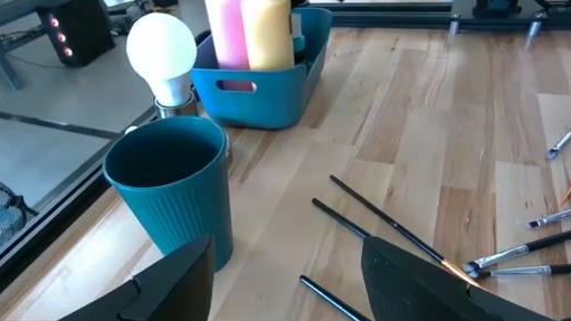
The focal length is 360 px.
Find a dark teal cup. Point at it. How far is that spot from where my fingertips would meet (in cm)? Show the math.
Where the fingertips would meet: pixel (292, 258), depth ≈ 11.0 cm
Dark teal cup: pixel (171, 187), depth ≈ 21.0 cm
Forward = object depth - fingertip depth = 21.0 - 11.0 = 10.0 cm
Right of the fingertips ≈ -6.1 cm
Down from the fingertips ≈ -2.4 cm
Straight-line distance = √(forward² + right² + down²) = √(10.0² + (-6.1)² + (-2.4)²) = 12.0 cm
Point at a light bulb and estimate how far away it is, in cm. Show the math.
Location: (162, 53)
Opposite edges: (129, 59), (196, 59)
Span in the image = 196 - 129 = 67 px
Real span ≈ 5.6 cm
Depth = focal length · real span / span in the image = 360 · 5.6 / 67 = 30.1 cm
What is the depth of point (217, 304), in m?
0.266
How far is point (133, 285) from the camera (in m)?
0.073
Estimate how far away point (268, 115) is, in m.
0.409
